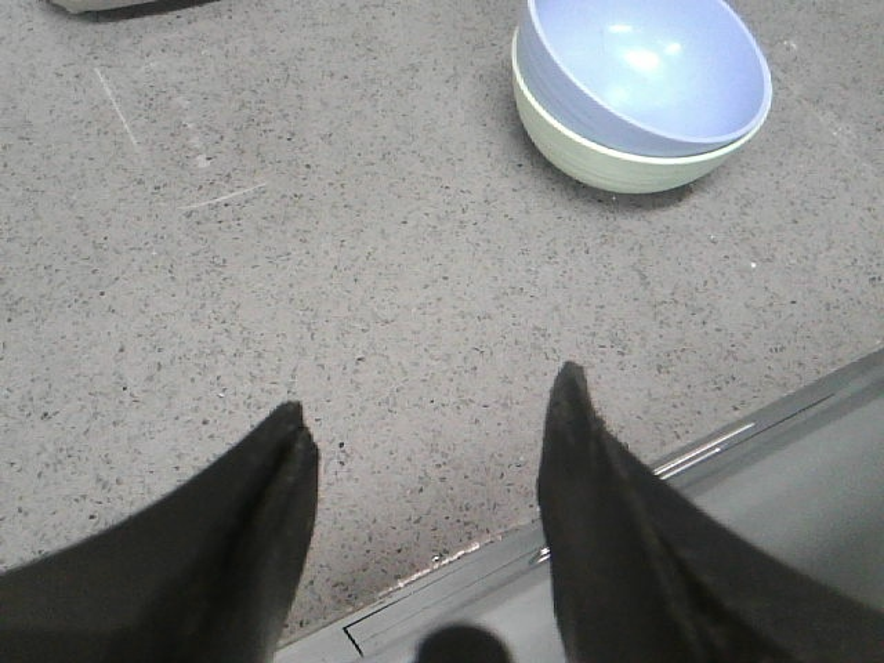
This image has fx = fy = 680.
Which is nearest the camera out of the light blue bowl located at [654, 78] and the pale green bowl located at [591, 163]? The pale green bowl
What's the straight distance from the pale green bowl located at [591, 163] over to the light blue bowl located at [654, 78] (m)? 0.108 metres
